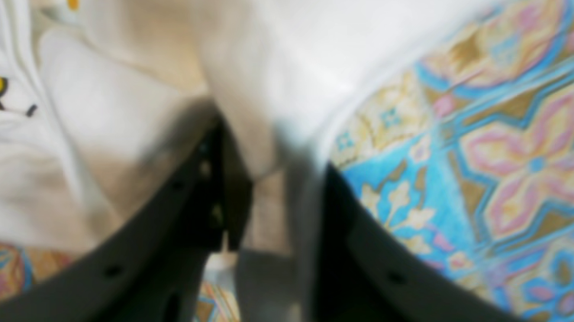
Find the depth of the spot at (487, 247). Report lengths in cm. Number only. 20.9
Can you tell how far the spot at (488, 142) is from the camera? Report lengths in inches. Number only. 7.8
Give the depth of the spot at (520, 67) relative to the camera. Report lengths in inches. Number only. 7.6
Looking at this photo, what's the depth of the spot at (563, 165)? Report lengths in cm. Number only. 20.2
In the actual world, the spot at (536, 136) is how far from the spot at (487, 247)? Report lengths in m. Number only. 0.070
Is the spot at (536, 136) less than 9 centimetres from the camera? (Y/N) N
